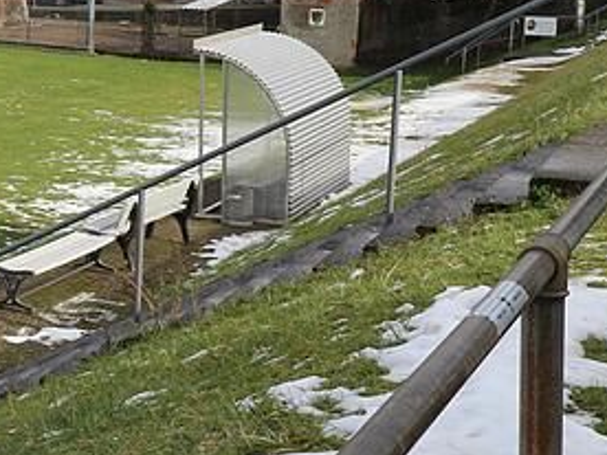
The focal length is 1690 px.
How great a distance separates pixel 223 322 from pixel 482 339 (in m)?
7.40

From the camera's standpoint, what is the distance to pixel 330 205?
59.6 ft

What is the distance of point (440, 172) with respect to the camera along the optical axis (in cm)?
1454

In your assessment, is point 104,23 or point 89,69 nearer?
point 89,69

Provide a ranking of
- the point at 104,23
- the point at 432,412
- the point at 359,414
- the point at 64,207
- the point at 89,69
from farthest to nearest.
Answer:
the point at 104,23 > the point at 89,69 > the point at 64,207 > the point at 359,414 > the point at 432,412

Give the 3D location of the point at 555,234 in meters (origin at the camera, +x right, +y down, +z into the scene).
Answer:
(0.41, 0.01, 2.85)

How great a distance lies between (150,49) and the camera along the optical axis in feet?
140

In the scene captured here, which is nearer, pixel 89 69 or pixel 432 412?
pixel 432 412

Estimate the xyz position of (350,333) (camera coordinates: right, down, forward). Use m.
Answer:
(0.18, 0.42, 6.74)

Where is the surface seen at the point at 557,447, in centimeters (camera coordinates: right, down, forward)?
(40, 35, 275)

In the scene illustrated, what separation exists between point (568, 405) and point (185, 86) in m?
30.7

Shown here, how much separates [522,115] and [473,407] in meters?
12.4

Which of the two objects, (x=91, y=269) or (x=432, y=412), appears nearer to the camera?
(x=432, y=412)

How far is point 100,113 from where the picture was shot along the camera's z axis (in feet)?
99.9

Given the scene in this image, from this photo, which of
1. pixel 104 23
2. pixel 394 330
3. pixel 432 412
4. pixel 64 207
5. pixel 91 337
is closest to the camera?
pixel 432 412

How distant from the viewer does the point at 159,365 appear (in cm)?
808

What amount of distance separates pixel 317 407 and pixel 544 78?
2111cm

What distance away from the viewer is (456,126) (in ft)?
79.1

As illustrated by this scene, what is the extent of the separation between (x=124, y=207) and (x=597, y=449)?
12.2 m

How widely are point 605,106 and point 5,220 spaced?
8902 mm

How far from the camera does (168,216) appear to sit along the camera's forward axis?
56.6ft

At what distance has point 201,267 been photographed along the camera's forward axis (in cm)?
1607

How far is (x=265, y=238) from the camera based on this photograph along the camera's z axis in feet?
55.8
